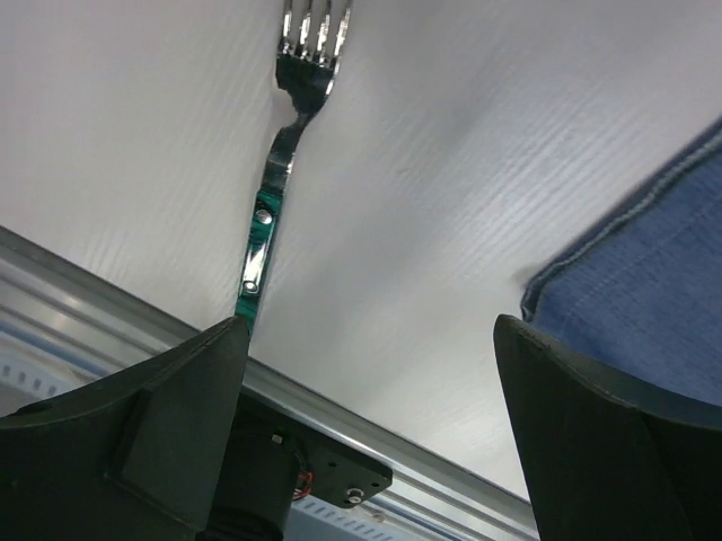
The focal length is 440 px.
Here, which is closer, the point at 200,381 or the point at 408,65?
the point at 200,381

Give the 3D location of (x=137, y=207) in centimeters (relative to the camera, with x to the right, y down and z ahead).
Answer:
(-11.6, -3.2, 22.0)

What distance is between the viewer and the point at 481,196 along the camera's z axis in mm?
194

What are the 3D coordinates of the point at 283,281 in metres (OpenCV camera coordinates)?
(-0.045, 0.005, 0.239)

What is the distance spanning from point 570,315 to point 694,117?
9.9 centimetres

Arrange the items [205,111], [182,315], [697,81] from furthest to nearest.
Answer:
[182,315], [205,111], [697,81]

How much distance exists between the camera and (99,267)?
0.817 ft

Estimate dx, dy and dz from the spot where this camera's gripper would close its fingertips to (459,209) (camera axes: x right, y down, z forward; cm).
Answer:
(4.1, -4.7, 5.0)

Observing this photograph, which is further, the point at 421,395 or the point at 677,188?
the point at 421,395

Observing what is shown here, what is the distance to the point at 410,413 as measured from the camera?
297mm

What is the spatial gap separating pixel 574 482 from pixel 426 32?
148 millimetres

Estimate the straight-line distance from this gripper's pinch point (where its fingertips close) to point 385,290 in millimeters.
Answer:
86

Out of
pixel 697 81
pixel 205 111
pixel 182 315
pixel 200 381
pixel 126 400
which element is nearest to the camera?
pixel 126 400

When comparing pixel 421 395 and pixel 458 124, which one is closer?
pixel 458 124

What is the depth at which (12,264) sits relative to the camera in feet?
0.84

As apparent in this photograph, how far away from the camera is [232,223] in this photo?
0.721ft

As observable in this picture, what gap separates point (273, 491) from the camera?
286mm

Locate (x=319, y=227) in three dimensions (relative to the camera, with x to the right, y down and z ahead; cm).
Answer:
(-2.3, -2.1, 21.4)

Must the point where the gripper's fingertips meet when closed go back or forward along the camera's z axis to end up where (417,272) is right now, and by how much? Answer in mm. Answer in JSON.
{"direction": "forward", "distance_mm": 74}

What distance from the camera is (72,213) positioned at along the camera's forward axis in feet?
0.75

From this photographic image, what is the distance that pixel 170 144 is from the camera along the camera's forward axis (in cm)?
19.7

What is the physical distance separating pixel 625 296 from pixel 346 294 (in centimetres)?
13.9

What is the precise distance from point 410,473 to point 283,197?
9.73 inches

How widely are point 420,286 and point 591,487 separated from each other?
15.0 centimetres

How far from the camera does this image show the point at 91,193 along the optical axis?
0.716 feet

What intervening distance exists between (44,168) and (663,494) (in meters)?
0.26

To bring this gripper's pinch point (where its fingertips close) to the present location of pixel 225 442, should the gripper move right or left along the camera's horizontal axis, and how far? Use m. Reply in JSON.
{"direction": "left", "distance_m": 0.043}
